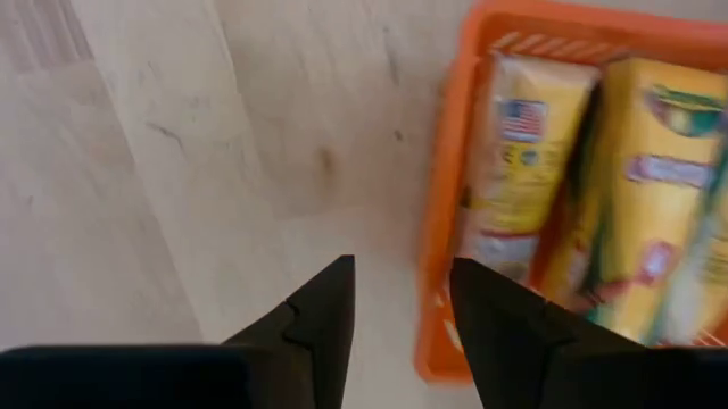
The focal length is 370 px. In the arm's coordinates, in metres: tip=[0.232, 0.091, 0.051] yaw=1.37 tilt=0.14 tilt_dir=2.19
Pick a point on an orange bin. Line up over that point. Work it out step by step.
Orange bin: at (570, 33)
Spot straight below the gripper: (378, 217)
Offset right in the picture ≈ 0.050 m
Offset up in the picture ≈ 0.067 m
Picture right, in the arm's axes = (cos(yaw), sin(yaw)) = (cos(1.37), sin(1.37)) = (0.199, 0.980)
Picture up, in the arm's axes = (-sin(yaw), cos(yaw)) = (-0.980, 0.199)
Move = offset right × picture right + offset up × picture up = 0.050 × (0.199, 0.980) + 0.067 × (-0.980, 0.199) = (-0.056, 0.062) m
Goal = tip + move = (0.232, 0.091) + (-0.056, 0.062) = (0.176, 0.153) m
Distance to move = √((-0.056)² + 0.062²) = 0.084 m
Already lined up (within 0.02 m)? 0.084 ≥ 0.02, so no
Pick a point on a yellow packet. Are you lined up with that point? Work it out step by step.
Yellow packet: at (531, 109)
Spot straight below the gripper: (378, 217)
Offset right in the picture ≈ 0.041 m
Offset up in the picture ≈ 0.046 m
Picture right, in the arm's axes = (cos(yaw), sin(yaw)) = (cos(1.37), sin(1.37)) = (0.199, 0.980)
Picture up, in the arm's axes = (-sin(yaw), cos(yaw)) = (-0.980, 0.199)
Move = offset right × picture right + offset up × picture up = 0.041 × (0.199, 0.980) + 0.046 × (-0.980, 0.199) = (-0.037, 0.049) m
Goal = tip + move = (0.232, 0.091) + (-0.037, 0.049) = (0.195, 0.140) m
Distance to move = √((-0.037)² + 0.049²) = 0.061 m
Lined up (within 0.02 m)? 0.061 ≥ 0.02, so no
